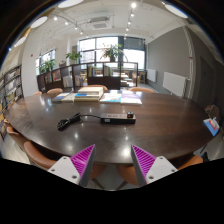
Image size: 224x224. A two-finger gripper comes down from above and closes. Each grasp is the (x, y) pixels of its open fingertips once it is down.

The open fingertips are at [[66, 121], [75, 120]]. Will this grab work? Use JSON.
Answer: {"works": false, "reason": "slips"}

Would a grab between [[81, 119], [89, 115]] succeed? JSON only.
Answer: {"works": true}

